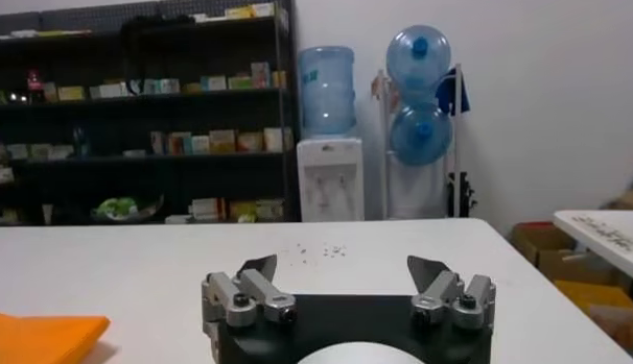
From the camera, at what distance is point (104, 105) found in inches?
80.03

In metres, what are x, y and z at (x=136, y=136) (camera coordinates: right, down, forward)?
(-1.055, -0.269, 2.052)

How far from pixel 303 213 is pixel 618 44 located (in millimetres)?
1742

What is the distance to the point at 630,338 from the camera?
53.49 inches

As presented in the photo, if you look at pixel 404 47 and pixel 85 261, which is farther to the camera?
pixel 404 47

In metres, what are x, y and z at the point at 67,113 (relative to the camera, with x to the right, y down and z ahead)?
(-1.468, -0.406, 2.071)

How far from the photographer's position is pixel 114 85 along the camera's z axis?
1820mm

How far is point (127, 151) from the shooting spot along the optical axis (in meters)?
1.963

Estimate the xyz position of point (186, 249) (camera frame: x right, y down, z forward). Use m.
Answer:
(-0.234, 0.122, 0.629)

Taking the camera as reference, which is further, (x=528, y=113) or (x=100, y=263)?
(x=528, y=113)

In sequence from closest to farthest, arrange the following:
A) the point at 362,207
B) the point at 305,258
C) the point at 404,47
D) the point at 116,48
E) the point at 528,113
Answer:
the point at 305,258, the point at 404,47, the point at 362,207, the point at 528,113, the point at 116,48

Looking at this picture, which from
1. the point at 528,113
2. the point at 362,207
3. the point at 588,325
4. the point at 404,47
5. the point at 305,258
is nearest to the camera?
the point at 588,325

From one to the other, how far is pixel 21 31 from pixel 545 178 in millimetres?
3034

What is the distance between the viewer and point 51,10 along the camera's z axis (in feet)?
6.522

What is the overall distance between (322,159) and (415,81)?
1.682ft

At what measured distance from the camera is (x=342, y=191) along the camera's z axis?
1.590 meters

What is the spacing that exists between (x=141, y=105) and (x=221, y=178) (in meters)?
0.619

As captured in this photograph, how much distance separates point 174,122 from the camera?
2005mm

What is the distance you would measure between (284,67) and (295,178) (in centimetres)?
59.2

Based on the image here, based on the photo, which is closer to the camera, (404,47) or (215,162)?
(404,47)

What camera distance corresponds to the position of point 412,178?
6.186ft

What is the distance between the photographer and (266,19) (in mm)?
1604

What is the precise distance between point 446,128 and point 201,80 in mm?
1303
